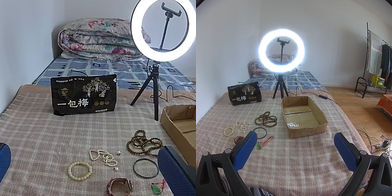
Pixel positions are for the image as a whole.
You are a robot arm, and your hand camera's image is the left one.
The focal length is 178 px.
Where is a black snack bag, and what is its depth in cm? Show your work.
Position in the image: (84, 95)
Endpoints: (51, 96), (116, 93)
Size in the image = √((116 - 51)² + (96 - 93)²) = 65 px
Actual size ≈ 23.6 cm
Distance = focal length · actual size / size in the image = 178 · 23.6 / 65 = 64.6 cm
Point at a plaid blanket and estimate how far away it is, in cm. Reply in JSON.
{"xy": [36, 131], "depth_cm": 54.7}
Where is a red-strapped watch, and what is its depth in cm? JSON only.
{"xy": [119, 189], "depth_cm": 36.4}
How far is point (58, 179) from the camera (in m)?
0.387
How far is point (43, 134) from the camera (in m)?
0.535
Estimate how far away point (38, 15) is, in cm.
97.7
